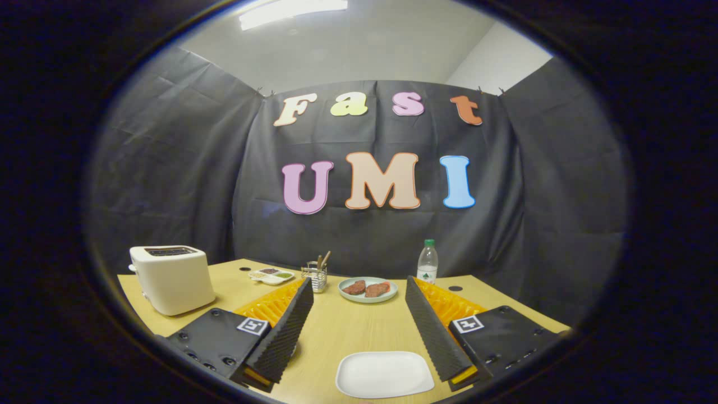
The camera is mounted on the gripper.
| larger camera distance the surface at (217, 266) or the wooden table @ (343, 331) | The surface at (217, 266). |
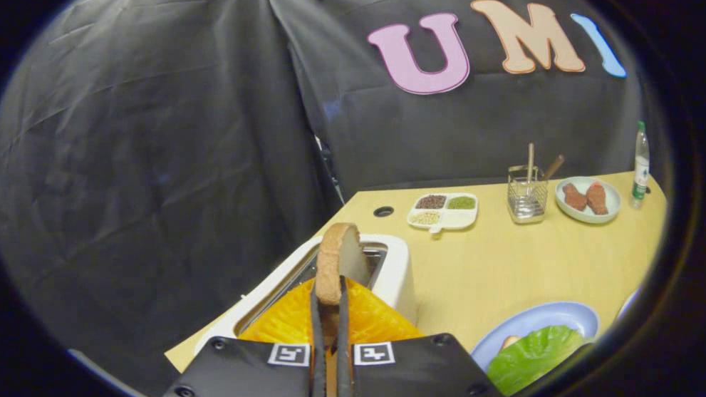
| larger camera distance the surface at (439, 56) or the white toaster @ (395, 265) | The surface at (439, 56). |
